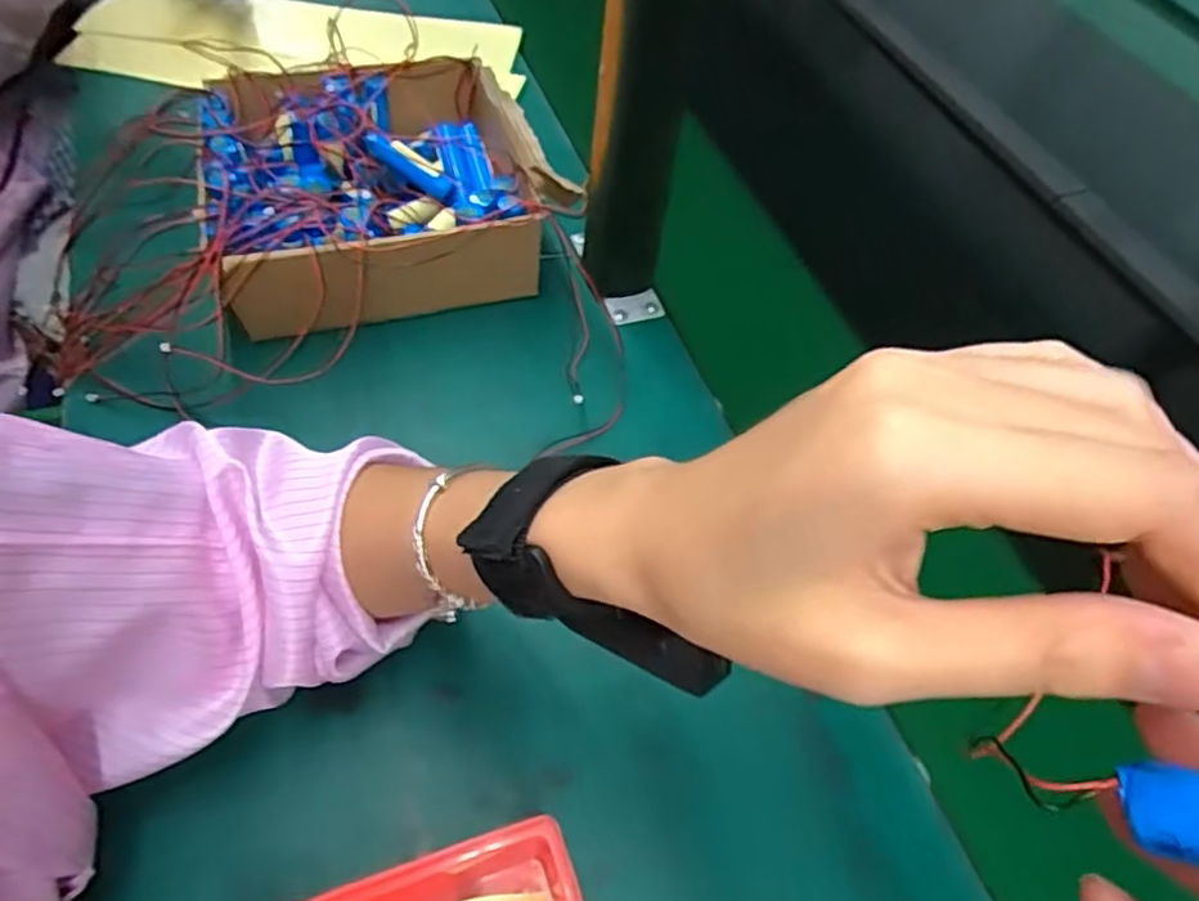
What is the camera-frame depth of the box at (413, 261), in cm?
53.7
